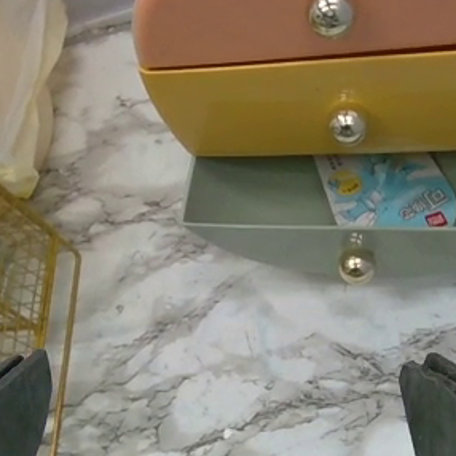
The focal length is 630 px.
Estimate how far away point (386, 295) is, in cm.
43.8
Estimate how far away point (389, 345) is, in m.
0.42
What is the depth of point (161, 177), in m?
0.53
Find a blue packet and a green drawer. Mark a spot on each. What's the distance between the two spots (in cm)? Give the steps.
Blue packet: at (372, 188), depth ≈ 42.3 cm
Green drawer: at (263, 211), depth ≈ 43.8 cm
Gap across the image ≈ 7.4 cm
Depth gap = 43.8 - 42.3 = 1.5 cm
Total distance = √(gap across the image² + depth gap²) = √(7.4² + 1.5²) = 7.6 cm
